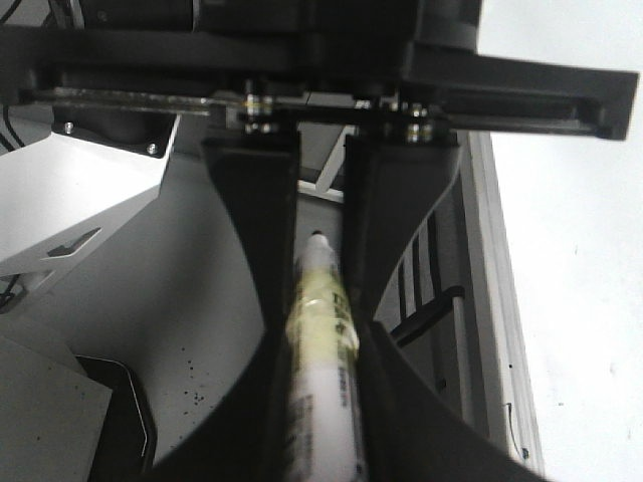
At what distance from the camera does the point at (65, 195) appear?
16.2 inches
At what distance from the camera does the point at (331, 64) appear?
3.9 inches
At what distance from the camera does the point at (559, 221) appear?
14.5 inches
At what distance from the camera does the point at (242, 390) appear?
3.4 inches
